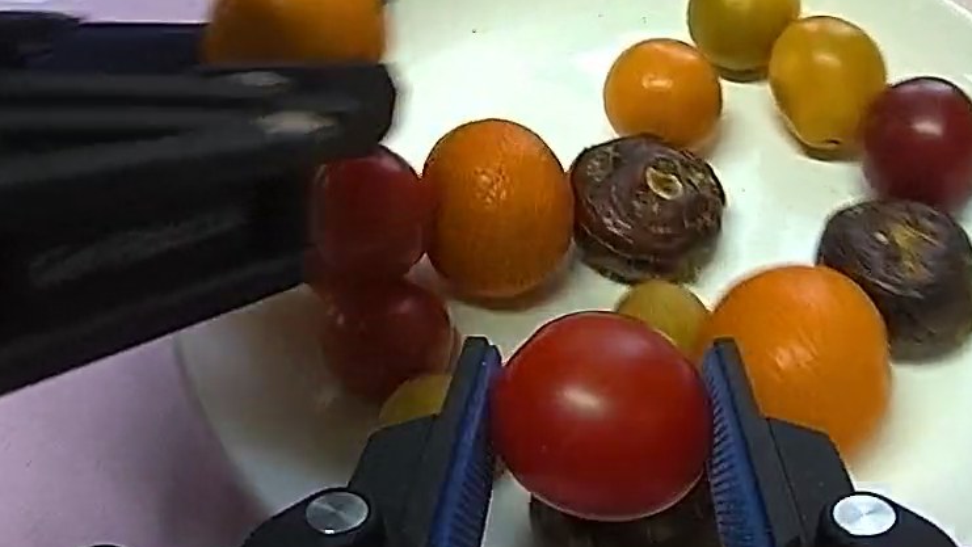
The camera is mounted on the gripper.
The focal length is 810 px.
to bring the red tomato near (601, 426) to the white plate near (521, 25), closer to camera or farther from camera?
Farther.

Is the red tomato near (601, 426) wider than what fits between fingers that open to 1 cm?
Yes.

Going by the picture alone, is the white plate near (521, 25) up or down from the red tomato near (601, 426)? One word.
Up.

